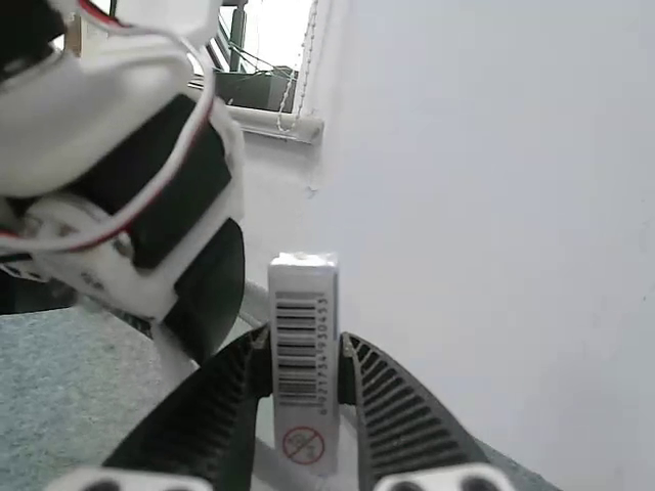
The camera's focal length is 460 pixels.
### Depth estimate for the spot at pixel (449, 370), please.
46.4 centimeters

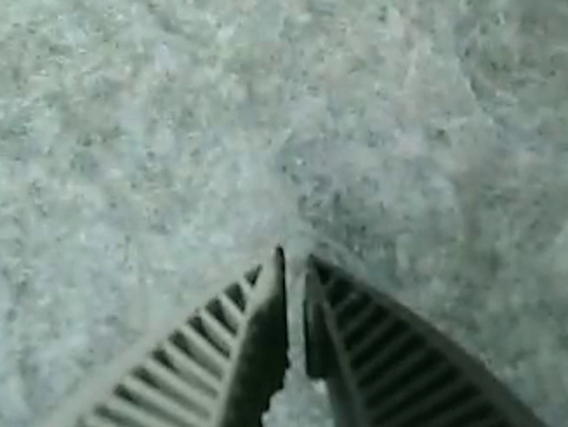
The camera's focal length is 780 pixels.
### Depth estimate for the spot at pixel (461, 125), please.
14.6 centimeters

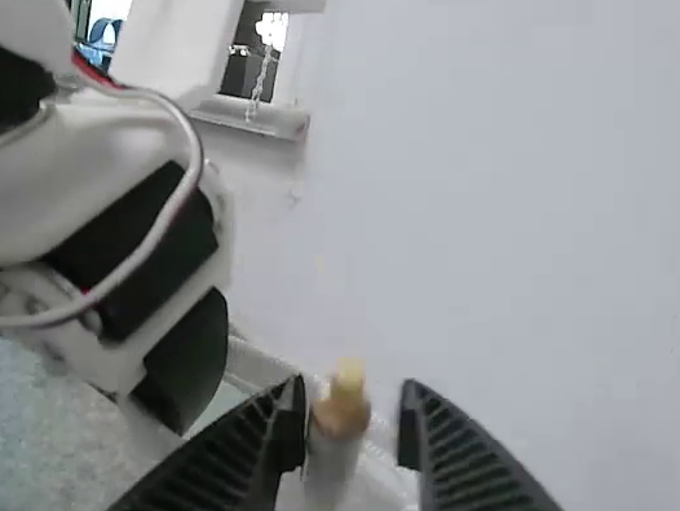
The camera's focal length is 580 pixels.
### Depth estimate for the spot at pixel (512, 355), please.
45.3 centimeters

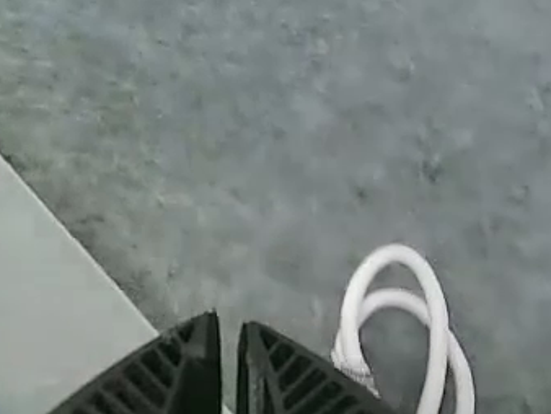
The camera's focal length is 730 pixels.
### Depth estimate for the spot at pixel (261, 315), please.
24.0 centimeters

